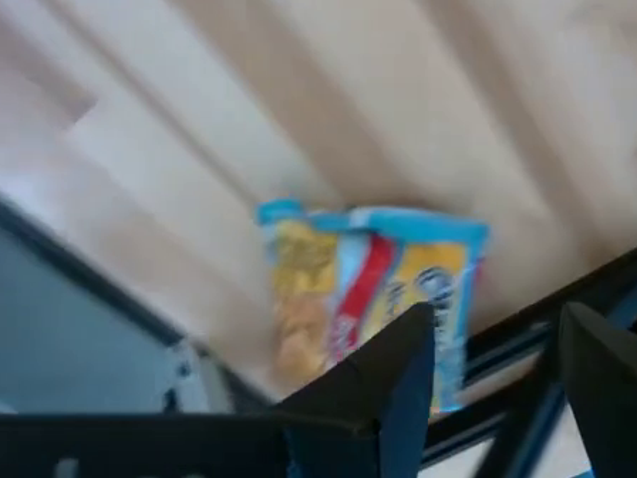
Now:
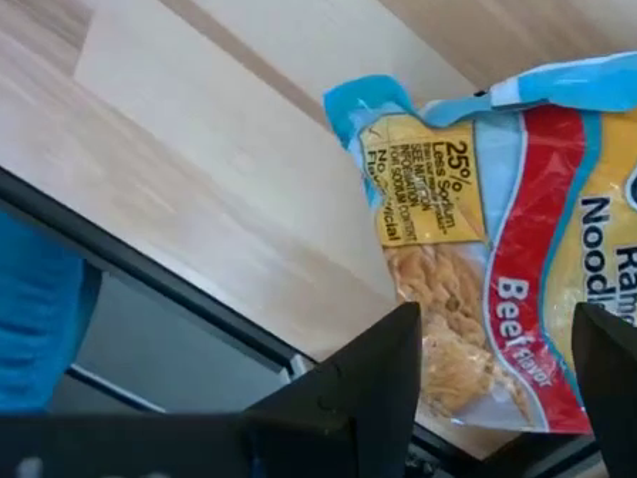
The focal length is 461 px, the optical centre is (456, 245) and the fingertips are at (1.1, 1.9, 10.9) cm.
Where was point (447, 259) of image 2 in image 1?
[311, 301]
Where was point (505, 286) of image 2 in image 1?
[342, 320]
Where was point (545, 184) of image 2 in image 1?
[372, 271]
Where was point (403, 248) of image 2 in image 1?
[287, 291]
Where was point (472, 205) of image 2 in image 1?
[331, 276]
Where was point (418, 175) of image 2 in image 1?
[304, 256]
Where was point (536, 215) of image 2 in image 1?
[365, 286]
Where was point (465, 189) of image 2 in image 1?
[329, 267]
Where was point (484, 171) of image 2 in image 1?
[340, 260]
